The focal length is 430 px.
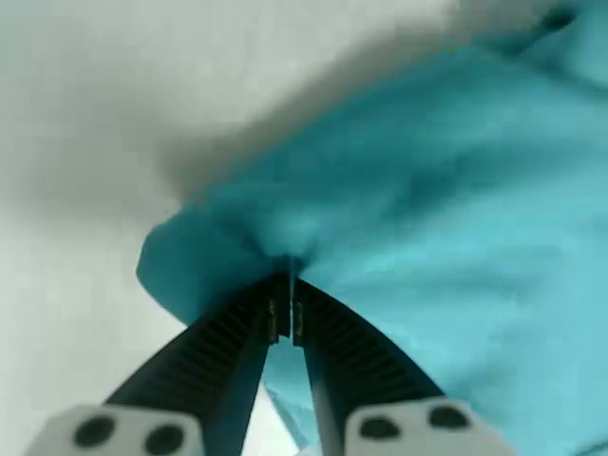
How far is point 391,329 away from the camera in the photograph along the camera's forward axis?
14.7 cm

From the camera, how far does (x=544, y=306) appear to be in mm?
145

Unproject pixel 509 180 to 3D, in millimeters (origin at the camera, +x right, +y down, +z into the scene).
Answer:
(55, -13, 121)

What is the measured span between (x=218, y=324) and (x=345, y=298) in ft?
0.157

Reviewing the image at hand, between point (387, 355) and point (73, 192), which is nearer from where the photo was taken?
point (387, 355)

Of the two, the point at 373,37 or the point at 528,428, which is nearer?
the point at 373,37

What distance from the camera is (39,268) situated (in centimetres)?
14.3

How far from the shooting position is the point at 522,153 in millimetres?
118

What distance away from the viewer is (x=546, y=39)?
10.9 cm

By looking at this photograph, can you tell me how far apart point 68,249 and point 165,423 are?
90 millimetres

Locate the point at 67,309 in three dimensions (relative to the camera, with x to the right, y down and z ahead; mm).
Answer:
(-86, 28, 151)

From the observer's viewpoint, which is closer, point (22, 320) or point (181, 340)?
point (181, 340)

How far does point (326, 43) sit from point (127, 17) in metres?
0.051

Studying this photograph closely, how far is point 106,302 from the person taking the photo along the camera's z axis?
0.149 meters

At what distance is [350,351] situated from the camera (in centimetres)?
9.8

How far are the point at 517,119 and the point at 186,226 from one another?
0.313 ft

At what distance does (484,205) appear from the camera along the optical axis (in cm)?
12.4
